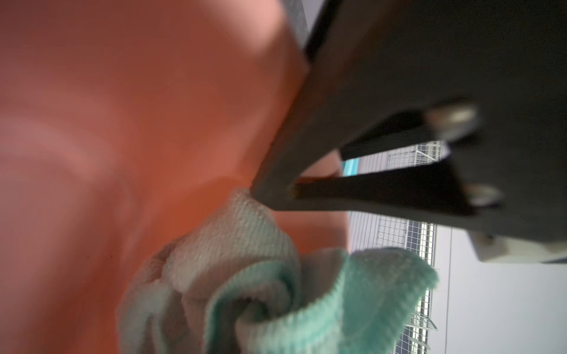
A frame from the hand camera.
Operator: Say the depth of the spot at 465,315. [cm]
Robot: About 47.3 cm.
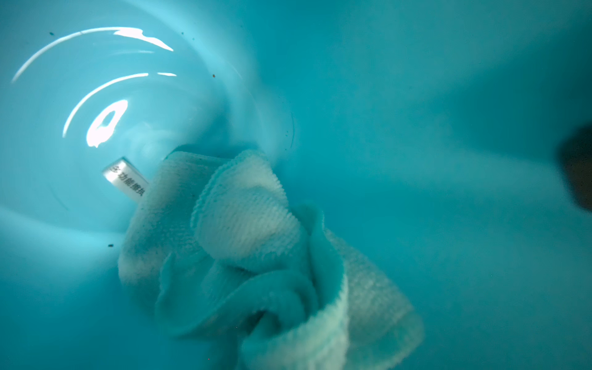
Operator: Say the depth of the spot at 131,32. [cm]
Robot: About 10.4 cm.
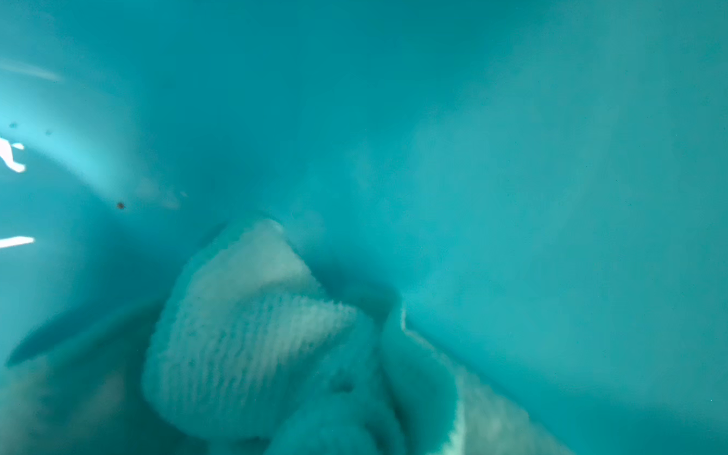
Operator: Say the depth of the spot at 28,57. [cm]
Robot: About 7.1 cm.
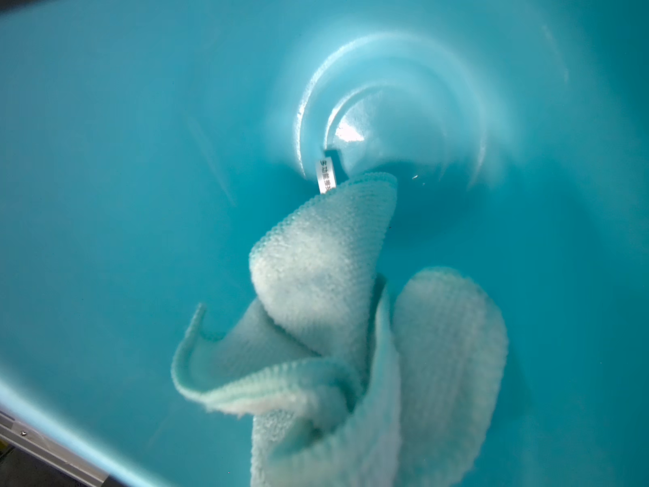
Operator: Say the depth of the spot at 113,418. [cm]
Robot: About 8.2 cm.
